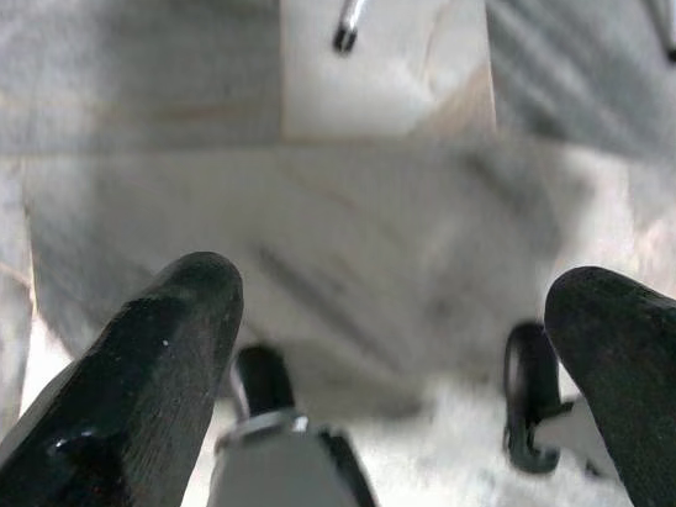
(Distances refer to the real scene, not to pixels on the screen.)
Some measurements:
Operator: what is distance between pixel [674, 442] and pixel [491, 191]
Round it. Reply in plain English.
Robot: Straight line: 63 centimeters.
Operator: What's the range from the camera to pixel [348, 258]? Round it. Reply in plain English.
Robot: The depth is 64 centimeters.
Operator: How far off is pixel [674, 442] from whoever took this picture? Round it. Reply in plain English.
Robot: Looks like 6 centimeters.
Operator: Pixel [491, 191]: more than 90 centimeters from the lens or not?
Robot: No
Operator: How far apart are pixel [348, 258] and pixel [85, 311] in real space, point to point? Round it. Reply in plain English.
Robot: 32 centimeters or so.
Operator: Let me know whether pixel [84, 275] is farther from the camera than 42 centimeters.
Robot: Yes
